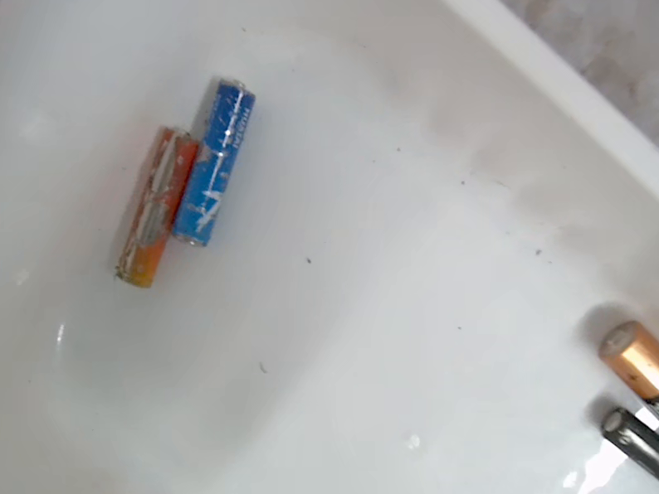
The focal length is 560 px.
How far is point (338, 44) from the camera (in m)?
0.15
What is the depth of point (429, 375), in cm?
16.9
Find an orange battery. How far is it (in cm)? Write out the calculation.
Pixel: (172, 158)
Opposite edges: (131, 283), (181, 130)
Size in the image = sqrt((181 - 131)^2 + (283 - 130)^2) = 161 px
True size: about 4.3 cm
Depth = focal length * true size / size in the image = 560 * 4.3 / 161 = 15.0 cm
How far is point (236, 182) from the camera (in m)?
0.16
